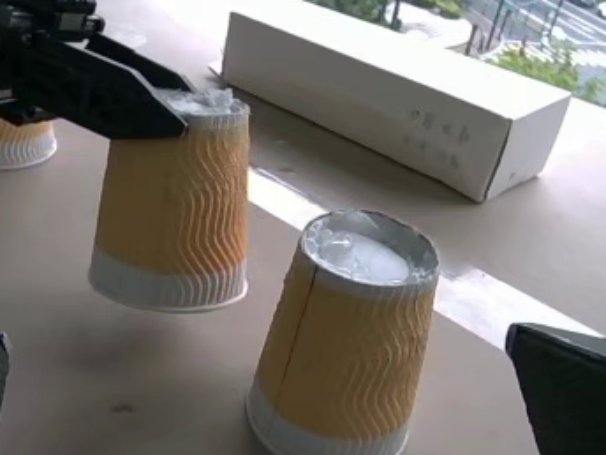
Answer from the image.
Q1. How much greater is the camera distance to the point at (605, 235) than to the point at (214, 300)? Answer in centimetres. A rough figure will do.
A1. around 15 cm

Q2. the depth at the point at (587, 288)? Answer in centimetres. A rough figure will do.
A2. around 40 cm

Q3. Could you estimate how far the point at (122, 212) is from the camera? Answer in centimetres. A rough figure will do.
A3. around 29 cm

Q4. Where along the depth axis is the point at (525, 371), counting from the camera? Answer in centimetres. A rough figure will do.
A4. around 10 cm

